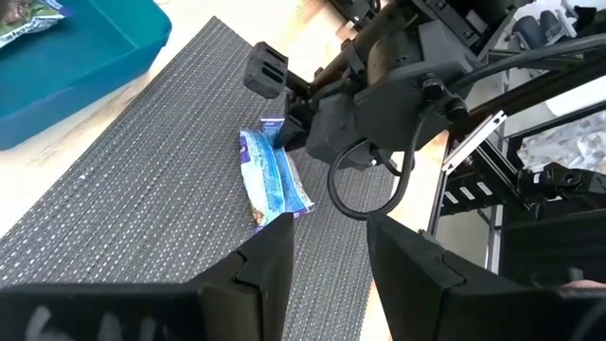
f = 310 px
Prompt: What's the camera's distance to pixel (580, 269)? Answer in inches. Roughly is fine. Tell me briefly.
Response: The depth is 67 inches.

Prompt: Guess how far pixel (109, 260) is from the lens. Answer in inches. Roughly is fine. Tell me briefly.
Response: Pixel (109, 260) sits about 10 inches away.

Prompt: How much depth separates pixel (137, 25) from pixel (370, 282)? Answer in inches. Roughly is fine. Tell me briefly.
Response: Just about 4 inches.

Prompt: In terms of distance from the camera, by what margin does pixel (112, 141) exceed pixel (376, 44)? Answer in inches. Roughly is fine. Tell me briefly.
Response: Roughly 3 inches.

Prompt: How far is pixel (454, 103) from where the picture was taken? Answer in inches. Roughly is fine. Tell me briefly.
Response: It's about 8 inches away.

